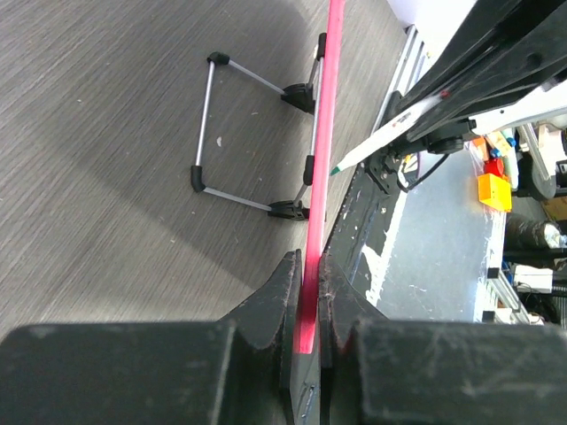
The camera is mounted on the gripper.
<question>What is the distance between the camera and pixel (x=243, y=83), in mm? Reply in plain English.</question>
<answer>The camera sees pixel (x=243, y=83) at a depth of 439 mm.</answer>
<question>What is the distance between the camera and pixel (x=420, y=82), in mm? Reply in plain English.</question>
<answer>The camera sees pixel (x=420, y=82) at a depth of 219 mm.</answer>
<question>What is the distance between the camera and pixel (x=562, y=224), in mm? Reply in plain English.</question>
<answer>The camera sees pixel (x=562, y=224) at a depth of 3185 mm.</answer>
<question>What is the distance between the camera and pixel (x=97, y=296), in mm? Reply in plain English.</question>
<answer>The camera sees pixel (x=97, y=296) at a depth of 308 mm.</answer>
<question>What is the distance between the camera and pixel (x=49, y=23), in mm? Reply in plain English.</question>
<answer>The camera sees pixel (x=49, y=23) at a depth of 312 mm.</answer>
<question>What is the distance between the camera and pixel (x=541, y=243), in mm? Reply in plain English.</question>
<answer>The camera sees pixel (x=541, y=243) at a depth of 2999 mm.</answer>
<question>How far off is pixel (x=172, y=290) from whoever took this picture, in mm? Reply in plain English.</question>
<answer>The camera sees pixel (x=172, y=290) at a depth of 349 mm.</answer>
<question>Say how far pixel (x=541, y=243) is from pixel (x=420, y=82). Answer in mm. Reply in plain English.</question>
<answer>Pixel (x=541, y=243) and pixel (x=420, y=82) are 3480 mm apart.</answer>
